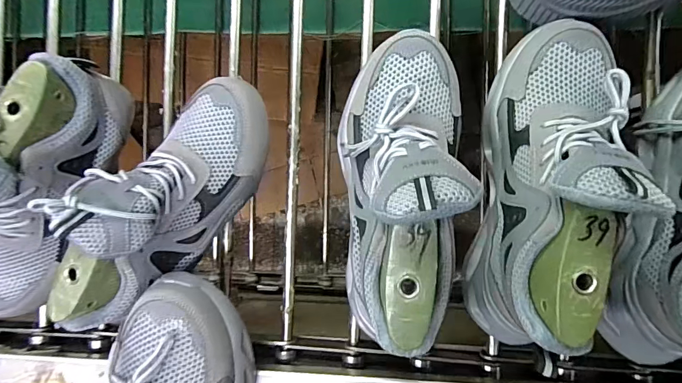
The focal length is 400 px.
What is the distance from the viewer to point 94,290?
13.30 inches

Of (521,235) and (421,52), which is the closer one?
(521,235)

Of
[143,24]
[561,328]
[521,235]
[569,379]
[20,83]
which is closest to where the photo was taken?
[561,328]

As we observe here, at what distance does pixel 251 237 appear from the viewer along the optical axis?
76.0 cm

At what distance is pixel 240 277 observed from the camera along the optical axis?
2.435 ft

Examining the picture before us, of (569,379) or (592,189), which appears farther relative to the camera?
(569,379)

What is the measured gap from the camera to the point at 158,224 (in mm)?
348

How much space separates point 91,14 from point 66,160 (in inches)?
24.44

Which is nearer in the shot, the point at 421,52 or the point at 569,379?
the point at 421,52

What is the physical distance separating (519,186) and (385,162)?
0.367 feet

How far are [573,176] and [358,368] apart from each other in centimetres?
28.6

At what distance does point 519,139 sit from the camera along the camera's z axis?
32.9 cm

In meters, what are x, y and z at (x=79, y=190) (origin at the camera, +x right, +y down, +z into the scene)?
(-0.211, -0.001, 0.319)

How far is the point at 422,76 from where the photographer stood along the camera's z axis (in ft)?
1.11

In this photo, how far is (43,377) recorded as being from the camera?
16.25 inches

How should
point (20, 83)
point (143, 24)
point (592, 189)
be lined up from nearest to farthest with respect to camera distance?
point (592, 189) < point (20, 83) < point (143, 24)

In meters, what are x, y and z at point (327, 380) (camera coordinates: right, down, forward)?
(-0.014, 0.189, 0.394)

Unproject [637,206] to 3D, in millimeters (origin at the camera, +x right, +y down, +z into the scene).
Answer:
(176, 9, 235)

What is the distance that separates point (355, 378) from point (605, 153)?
0.983 feet

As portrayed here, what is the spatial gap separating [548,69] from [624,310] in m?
0.22

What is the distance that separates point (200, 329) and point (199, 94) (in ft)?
0.70

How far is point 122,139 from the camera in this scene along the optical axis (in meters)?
0.42

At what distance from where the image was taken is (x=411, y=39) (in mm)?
341
